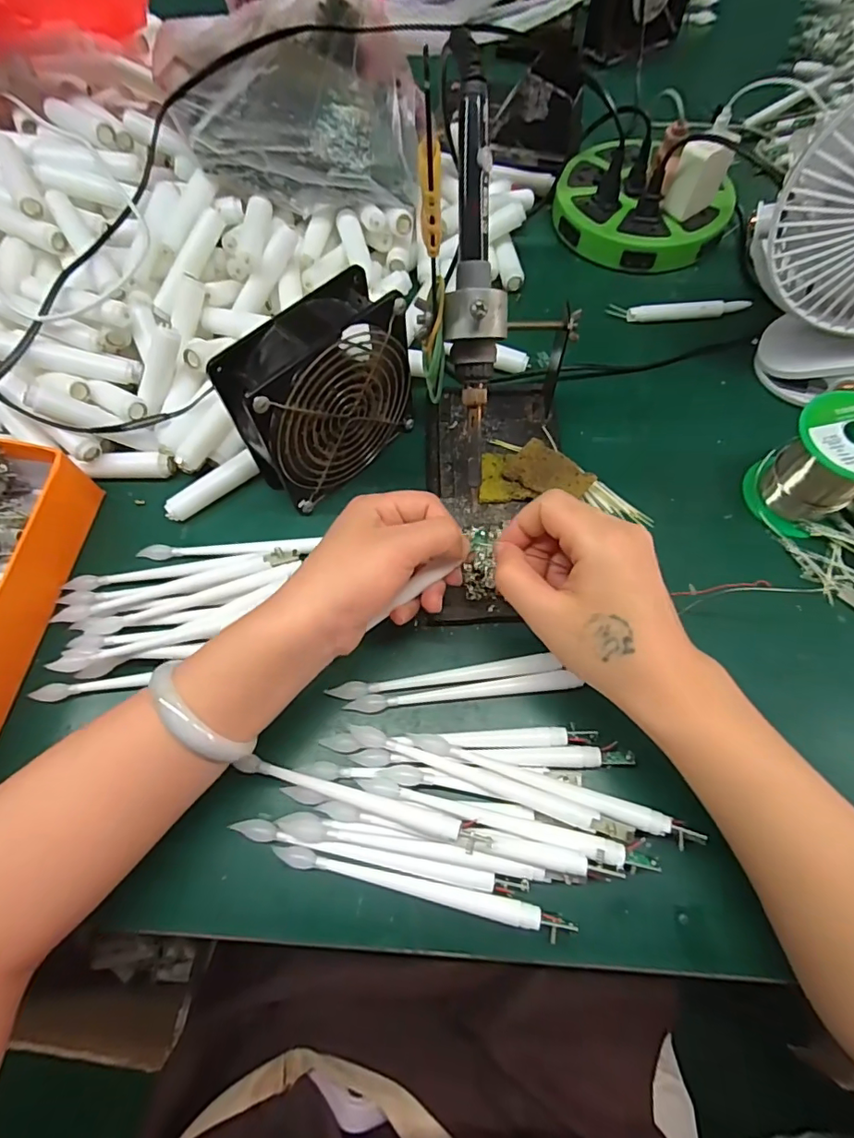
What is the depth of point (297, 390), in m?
0.32
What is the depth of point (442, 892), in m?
0.27
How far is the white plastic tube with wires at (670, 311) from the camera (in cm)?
44.8
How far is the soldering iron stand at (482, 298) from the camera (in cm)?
29.2
